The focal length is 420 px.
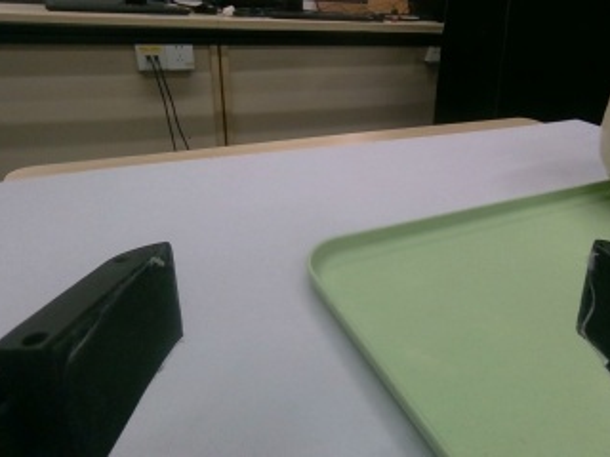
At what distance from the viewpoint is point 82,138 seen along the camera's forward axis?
1.386 meters

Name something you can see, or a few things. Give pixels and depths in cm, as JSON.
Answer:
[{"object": "tray", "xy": [508, 307], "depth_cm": 23.9}, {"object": "wall sockets", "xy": [162, 58], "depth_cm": 136.2}]

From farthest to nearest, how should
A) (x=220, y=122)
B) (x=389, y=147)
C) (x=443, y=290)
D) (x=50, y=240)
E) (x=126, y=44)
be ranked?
(x=220, y=122), (x=126, y=44), (x=389, y=147), (x=50, y=240), (x=443, y=290)

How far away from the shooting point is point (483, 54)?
1.146 metres

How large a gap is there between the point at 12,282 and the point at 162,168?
0.613ft

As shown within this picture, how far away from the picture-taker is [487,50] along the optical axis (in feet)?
3.694

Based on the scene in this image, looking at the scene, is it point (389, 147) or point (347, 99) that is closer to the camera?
point (389, 147)

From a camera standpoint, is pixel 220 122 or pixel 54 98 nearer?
pixel 54 98

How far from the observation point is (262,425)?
0.178 m

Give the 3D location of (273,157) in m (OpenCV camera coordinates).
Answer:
(-0.034, -0.079, 0.460)

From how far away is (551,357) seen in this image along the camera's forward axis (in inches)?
8.06

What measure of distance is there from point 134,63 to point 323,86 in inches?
26.42

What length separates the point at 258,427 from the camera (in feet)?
0.582

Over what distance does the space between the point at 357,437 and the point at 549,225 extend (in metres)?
0.254

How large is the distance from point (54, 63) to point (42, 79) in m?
0.057

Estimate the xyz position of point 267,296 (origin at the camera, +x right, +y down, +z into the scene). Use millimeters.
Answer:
(-22, 41, 254)

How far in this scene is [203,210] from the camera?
350 millimetres

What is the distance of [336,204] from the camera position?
361 mm
